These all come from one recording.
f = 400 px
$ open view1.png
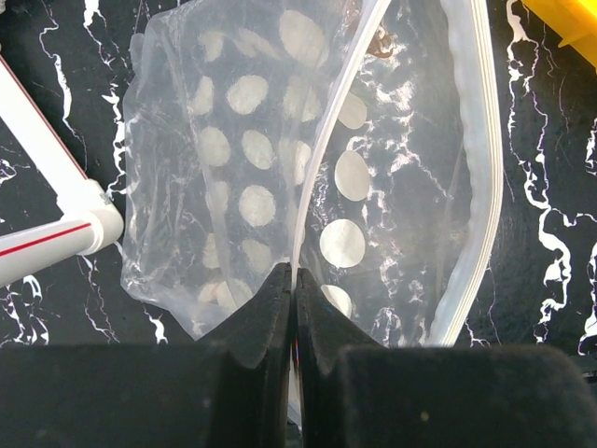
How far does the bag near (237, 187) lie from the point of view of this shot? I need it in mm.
321
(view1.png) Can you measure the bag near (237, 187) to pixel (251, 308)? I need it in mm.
230
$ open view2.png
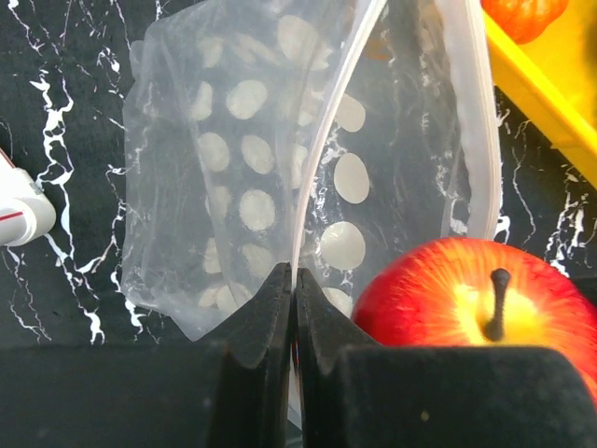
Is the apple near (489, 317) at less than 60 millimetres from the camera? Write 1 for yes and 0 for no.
0
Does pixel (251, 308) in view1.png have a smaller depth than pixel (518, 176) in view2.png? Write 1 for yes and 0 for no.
1
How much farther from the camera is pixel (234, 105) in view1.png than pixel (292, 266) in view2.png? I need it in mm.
176
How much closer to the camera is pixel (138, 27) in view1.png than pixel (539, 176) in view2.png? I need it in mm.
82
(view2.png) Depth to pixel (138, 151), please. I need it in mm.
326
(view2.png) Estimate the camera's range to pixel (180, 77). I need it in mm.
318
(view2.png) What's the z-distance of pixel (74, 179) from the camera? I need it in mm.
321
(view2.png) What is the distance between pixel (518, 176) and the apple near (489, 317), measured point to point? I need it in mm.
331
